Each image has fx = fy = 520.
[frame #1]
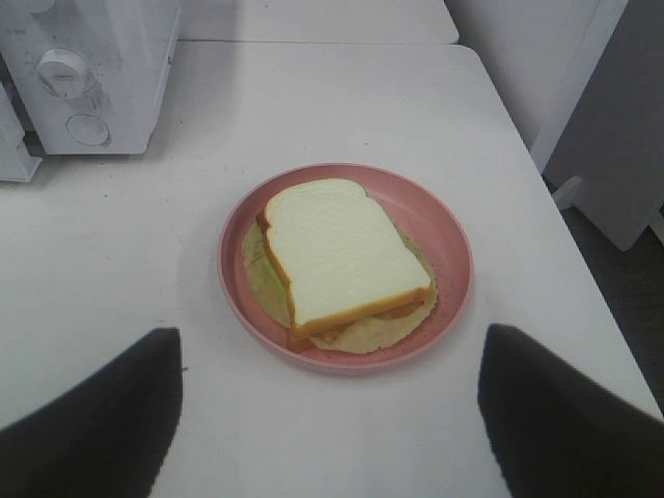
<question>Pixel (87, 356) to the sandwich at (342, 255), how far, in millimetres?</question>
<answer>Approximately 200 mm</answer>
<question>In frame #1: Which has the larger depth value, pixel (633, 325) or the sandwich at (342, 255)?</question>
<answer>Pixel (633, 325)</answer>
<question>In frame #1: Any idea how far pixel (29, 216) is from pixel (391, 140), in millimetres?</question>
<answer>Approximately 361 mm</answer>
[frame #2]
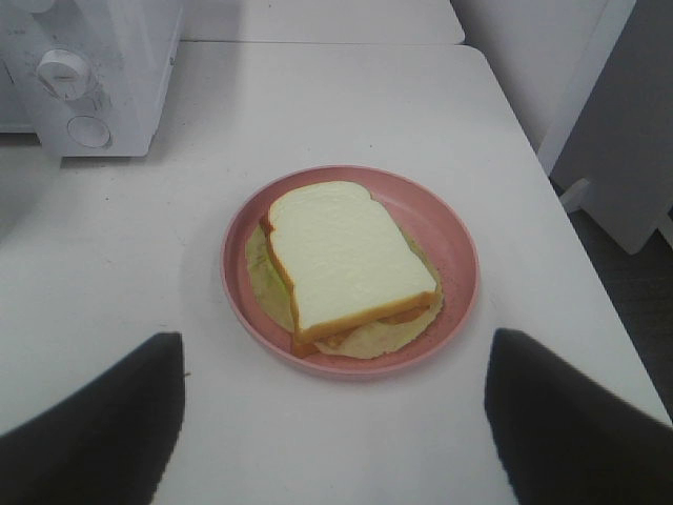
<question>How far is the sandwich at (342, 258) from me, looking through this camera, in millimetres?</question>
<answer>Approximately 392 mm</answer>
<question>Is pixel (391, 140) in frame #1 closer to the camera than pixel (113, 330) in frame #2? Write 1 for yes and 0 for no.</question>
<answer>0</answer>
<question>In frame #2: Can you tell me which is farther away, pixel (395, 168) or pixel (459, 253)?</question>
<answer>Pixel (395, 168)</answer>
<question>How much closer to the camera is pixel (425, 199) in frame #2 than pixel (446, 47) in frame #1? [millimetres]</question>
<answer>241 mm</answer>
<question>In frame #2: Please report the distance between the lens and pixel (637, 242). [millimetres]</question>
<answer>Approximately 1267 mm</answer>
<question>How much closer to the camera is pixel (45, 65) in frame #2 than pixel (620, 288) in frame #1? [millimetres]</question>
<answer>835 mm</answer>
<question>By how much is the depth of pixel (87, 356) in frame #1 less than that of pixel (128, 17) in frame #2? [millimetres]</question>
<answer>63 mm</answer>
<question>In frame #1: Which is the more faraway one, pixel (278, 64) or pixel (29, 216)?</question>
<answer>Pixel (278, 64)</answer>
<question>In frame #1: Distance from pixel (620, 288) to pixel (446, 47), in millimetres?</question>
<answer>Approximately 849 mm</answer>
